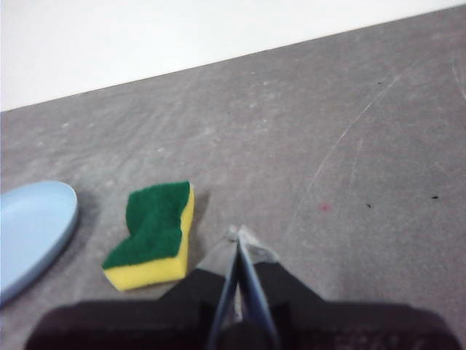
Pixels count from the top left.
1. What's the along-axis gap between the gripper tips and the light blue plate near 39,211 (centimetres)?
26.3 centimetres
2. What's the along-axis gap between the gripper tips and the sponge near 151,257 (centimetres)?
10.6 centimetres
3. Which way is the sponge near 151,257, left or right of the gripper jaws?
left
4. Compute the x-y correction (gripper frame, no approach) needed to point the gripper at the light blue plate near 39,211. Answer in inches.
left 10.0 inches; down 4.9 inches
